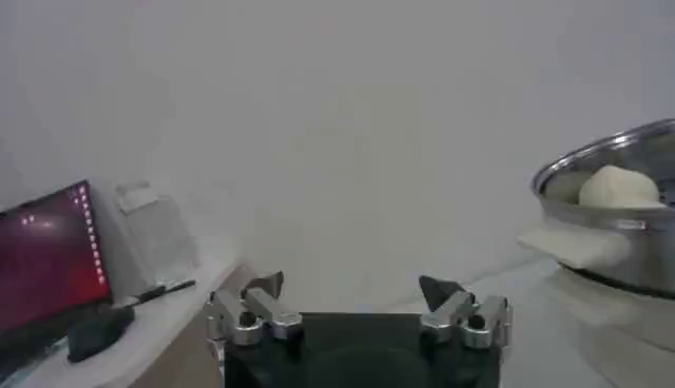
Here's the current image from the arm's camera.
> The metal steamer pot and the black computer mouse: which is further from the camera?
black computer mouse
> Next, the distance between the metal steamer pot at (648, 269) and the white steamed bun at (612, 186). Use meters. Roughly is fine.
0.17
